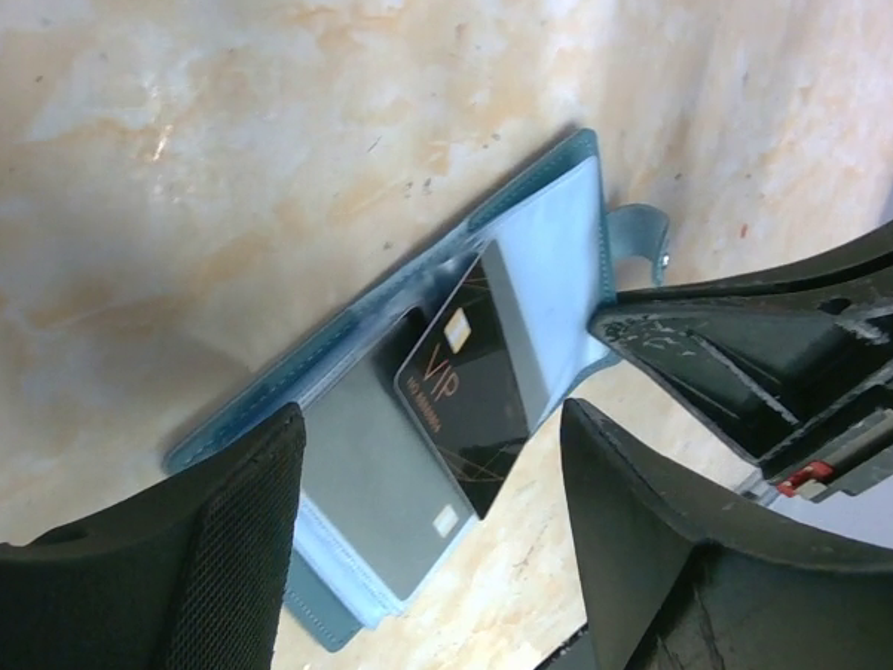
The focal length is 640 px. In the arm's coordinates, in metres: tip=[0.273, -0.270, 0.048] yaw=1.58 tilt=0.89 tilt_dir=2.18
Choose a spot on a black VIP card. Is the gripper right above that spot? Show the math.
Black VIP card: at (453, 382)
Where the gripper would land: (372, 382)
Gap right in the picture: about 0.028 m
Gap up in the picture: about -0.009 m
Picture right, in the arm's axes = (cos(yaw), sin(yaw)) = (cos(1.58), sin(1.58)) = (-0.009, 1.000)
Picture up, in the arm's axes = (-sin(yaw), cos(yaw)) = (-1.000, -0.009)
Move = gap right * picture right + gap up * picture up = 0.028 * (-0.009, 1.000) + (-0.009) * (-1.000, -0.009) = (0.009, 0.028) m
New position = tip + move = (0.273, -0.270) + (0.009, 0.028) = (0.282, -0.242) m
Distance to move = sqrt(0.009^2 + 0.028^2) = 0.029 m
Lined up (within 0.02 m)? 0.029 >= 0.02, so no
